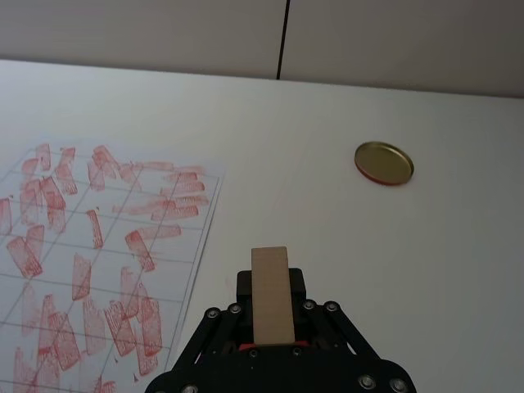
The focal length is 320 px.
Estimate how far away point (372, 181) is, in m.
0.34
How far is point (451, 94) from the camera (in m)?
0.47
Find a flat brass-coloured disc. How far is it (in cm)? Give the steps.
Pixel: (384, 162)
Opposite edges: (356, 149), (411, 177)
Size in the image = √((411 - 356)² + (177 - 149)²) = 62 px
Actual size ≈ 6.5 cm
Depth = focal length · actual size / size in the image = 320 · 6.5 / 62 = 33.5 cm
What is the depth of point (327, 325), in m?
0.14
